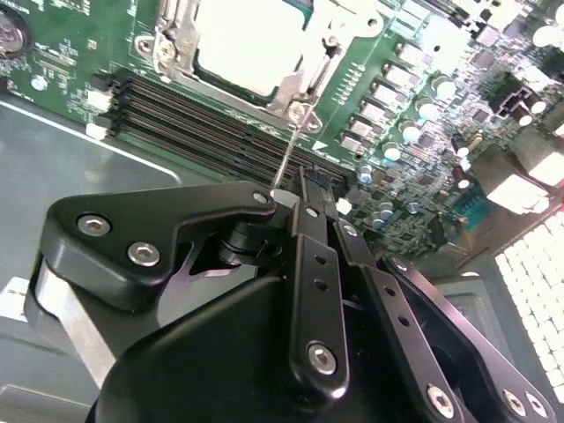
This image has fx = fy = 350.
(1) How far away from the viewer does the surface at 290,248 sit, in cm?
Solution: approximately 9.7 cm
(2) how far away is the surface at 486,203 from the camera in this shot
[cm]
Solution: approximately 19.9 cm
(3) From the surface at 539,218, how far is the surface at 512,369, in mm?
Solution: approximately 112 mm
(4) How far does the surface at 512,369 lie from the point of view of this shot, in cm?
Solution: approximately 9.0 cm
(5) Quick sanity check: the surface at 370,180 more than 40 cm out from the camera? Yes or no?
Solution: no
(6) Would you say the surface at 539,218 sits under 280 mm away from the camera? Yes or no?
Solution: yes
